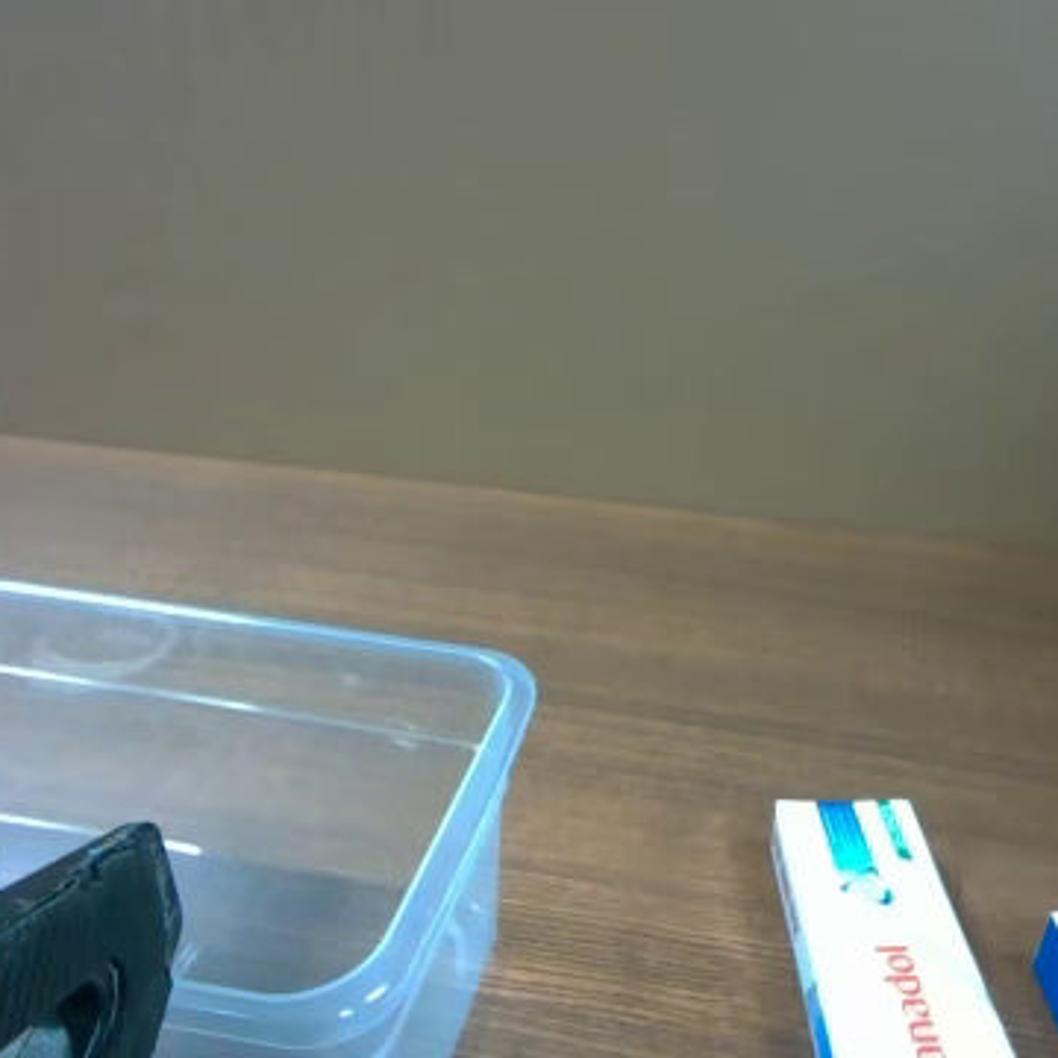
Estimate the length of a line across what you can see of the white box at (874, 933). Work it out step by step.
Physical span ≈ 5.4 cm
Edge pixels: (794, 951), (954, 916)
Apparent span = √((954 − 794)² + (951 − 916)²) = 164 px
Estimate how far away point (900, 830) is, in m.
0.345
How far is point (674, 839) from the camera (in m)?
0.366
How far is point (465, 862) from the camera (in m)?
0.217
